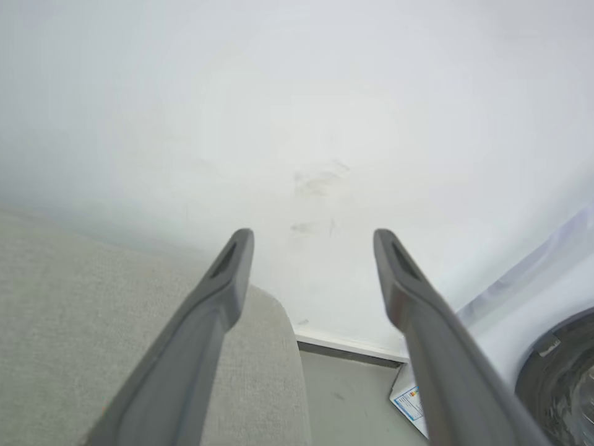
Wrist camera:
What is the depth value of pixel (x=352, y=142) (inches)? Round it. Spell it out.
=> nineteen inches
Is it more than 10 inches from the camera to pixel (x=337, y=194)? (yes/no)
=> yes
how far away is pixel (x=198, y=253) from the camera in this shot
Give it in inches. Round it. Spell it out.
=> twenty-four inches
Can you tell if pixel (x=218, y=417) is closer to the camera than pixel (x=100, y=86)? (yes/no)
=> yes
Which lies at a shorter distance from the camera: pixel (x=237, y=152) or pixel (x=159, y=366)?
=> pixel (x=159, y=366)
